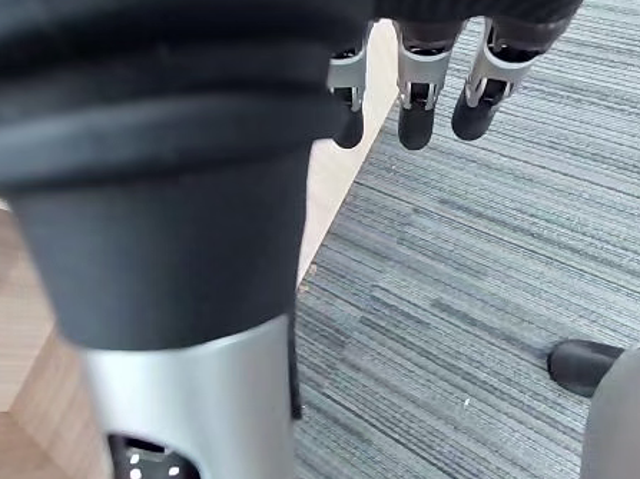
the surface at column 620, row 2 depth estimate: 583 millimeters
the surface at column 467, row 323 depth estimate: 571 millimeters
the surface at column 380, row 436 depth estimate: 584 millimeters
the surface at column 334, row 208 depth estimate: 693 millimeters
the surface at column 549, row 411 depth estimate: 506 millimeters
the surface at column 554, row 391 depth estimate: 510 millimeters
